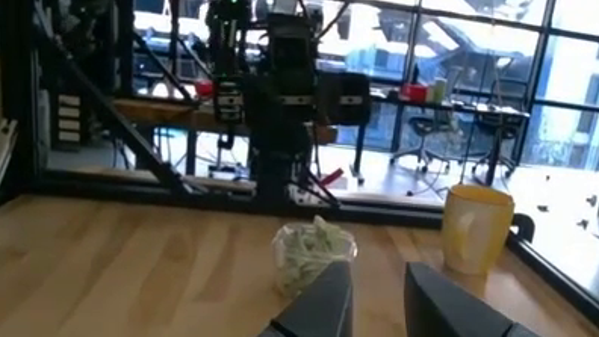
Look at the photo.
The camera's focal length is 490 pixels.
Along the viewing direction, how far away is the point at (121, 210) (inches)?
28.4 inches
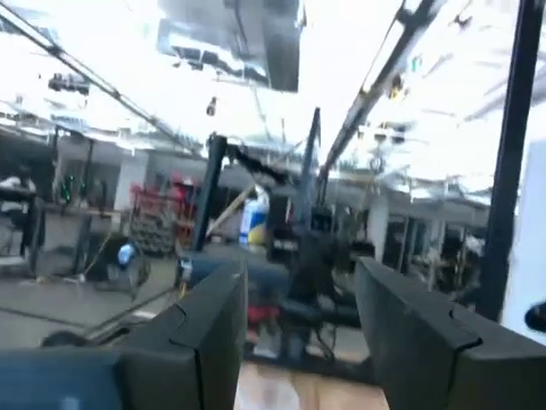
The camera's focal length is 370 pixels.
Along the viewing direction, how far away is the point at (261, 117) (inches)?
152.2 inches
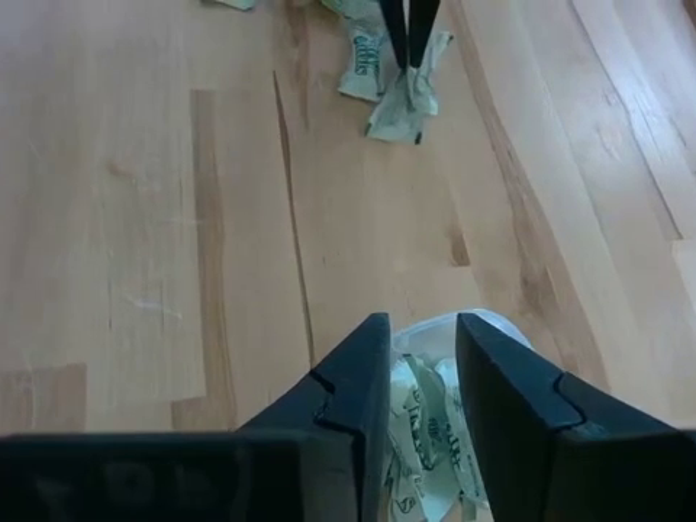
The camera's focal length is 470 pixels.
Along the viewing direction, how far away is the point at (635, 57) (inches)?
12.8 inches
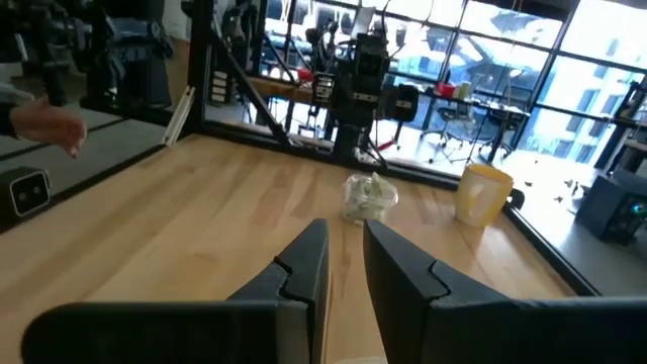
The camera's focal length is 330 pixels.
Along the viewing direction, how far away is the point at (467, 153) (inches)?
160.1 inches
